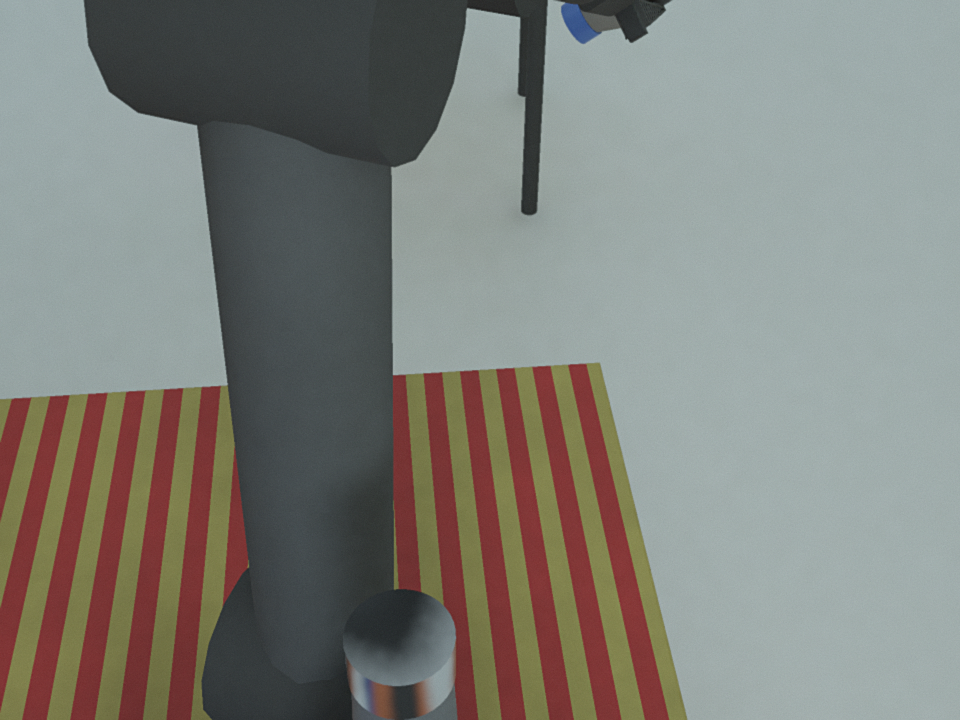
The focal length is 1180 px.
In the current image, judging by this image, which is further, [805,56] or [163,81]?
[805,56]

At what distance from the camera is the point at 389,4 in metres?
0.271

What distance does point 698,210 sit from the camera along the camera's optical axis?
6.584ft

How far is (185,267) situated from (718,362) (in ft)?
2.789

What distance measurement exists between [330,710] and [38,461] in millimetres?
396

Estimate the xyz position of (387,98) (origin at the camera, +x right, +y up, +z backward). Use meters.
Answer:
(-0.022, 0.063, -0.284)

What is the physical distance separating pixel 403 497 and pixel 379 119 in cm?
47.6

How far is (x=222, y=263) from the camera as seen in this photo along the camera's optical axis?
33.5cm

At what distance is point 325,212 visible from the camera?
31.6 centimetres

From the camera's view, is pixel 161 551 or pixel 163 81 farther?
pixel 161 551

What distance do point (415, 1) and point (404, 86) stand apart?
21 mm

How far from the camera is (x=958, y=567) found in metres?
1.470

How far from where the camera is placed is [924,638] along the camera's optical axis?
139.4 cm

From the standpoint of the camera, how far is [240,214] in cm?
31.7

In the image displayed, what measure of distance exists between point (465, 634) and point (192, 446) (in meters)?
0.228

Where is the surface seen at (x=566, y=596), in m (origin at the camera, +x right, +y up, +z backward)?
(0.050, -0.137, -0.683)

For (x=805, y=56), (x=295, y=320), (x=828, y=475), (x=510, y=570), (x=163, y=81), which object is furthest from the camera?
(x=805, y=56)

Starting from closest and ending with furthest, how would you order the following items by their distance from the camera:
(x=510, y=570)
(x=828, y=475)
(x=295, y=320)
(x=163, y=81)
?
(x=163, y=81) < (x=295, y=320) < (x=510, y=570) < (x=828, y=475)

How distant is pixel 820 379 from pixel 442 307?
574mm

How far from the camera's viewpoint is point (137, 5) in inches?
11.04

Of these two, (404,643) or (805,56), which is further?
(805,56)

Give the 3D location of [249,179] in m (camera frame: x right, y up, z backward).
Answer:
(-0.060, 0.047, -0.308)

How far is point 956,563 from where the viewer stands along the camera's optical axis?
4.836 feet
